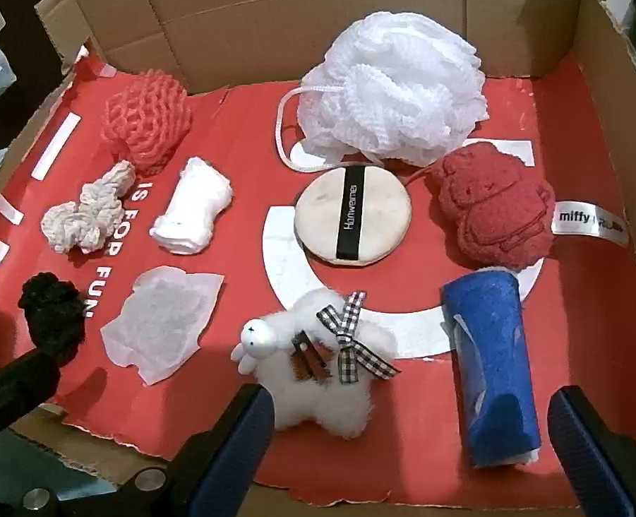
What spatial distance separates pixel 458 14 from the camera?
221 mm

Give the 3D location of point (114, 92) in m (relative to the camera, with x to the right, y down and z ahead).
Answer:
(-0.165, -0.128, 0.299)

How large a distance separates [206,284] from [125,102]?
131 mm

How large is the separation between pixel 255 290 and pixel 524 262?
0.117 metres

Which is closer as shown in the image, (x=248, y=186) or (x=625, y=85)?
(x=625, y=85)

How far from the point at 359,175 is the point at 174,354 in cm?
11.8

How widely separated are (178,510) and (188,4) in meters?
0.291

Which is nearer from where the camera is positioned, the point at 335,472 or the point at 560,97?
the point at 335,472

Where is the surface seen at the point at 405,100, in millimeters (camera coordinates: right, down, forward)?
(37, -70, 182)

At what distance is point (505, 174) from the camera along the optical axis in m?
0.163

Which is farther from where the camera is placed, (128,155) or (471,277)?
(128,155)

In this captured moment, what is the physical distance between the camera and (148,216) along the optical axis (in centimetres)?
25.1

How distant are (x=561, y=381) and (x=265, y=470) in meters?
0.118

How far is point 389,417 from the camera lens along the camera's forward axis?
153mm

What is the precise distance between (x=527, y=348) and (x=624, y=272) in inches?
1.94

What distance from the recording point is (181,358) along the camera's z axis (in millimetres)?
183

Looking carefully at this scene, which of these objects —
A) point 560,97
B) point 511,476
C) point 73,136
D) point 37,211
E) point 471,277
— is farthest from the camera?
point 73,136

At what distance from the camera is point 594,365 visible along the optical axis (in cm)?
13.7

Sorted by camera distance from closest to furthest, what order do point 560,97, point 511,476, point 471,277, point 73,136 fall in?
point 511,476 → point 471,277 → point 560,97 → point 73,136

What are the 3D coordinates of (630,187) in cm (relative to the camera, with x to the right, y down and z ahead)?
(12.1, -3.0, 13.9)

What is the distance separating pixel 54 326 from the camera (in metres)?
0.197

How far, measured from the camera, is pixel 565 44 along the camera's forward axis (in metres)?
0.211

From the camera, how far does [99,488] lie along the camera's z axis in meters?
0.169
